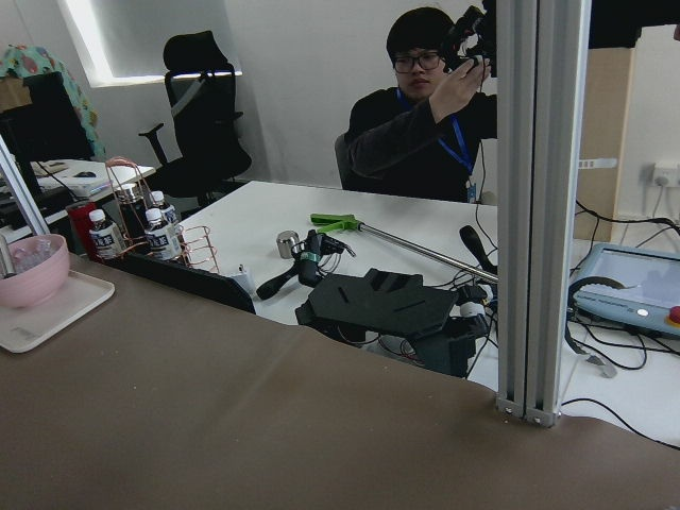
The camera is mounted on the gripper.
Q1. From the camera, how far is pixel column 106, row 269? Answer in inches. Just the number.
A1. 43.7

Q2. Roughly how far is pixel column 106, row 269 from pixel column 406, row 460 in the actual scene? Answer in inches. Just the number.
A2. 33.1

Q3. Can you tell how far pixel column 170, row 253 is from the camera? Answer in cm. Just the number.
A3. 108.4

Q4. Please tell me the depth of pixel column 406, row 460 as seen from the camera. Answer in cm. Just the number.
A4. 56.0

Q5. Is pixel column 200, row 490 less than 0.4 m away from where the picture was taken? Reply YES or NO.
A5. NO.

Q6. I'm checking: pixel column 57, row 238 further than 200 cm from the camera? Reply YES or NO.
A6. NO.

